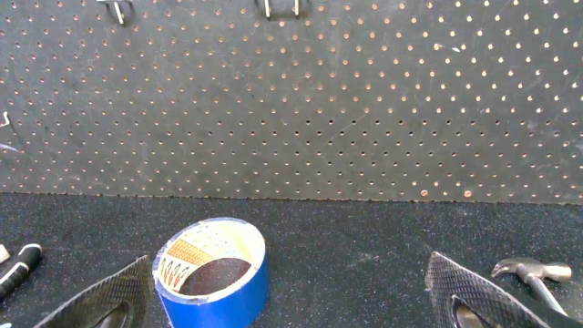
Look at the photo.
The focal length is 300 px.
Query: what's the forward distance to the hammer located at (535, 275) from the fingertips along the gripper's axis
[A] 3.0 inches
[B] 4.5 inches
[C] 2.0 inches
[D] 1.3 inches
Result: [B] 4.5 inches
Query: How far vertically does the hammer located at (535, 275) sit from the gripper's forward line, in the gripper's own frame?
[A] up 5.2 inches
[B] down 5.2 inches
Result: [B] down 5.2 inches
Query: To get my fingers lined up with the hammer located at (535, 275), which way and how far do I move sideways?
[A] left 8.4 inches
[B] right 8.4 inches
Result: [B] right 8.4 inches
